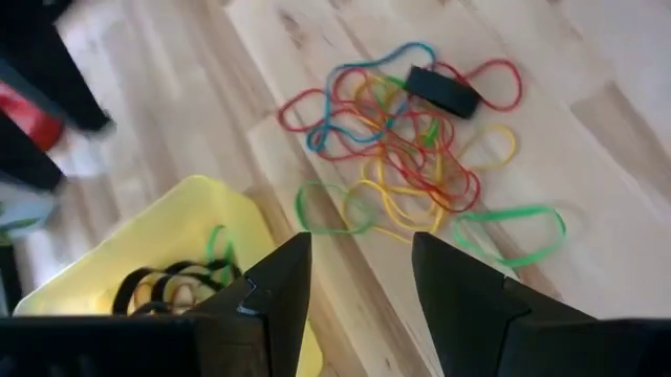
If one sentence says the yellow bin @ (161,237) is not left of centre and another says the yellow bin @ (161,237) is not right of centre, which sentence is correct, the first or the second? the second
Gripper's leading side when heading for the plant @ (19,224), camera view: right or left? left
From the camera's view, which way, left or right, would the plant @ (19,224) need to slide to meet the gripper? right
Moving the yellow bin @ (161,237) the least distance sideways to touch a side border, which border, left or right, would it touch? left
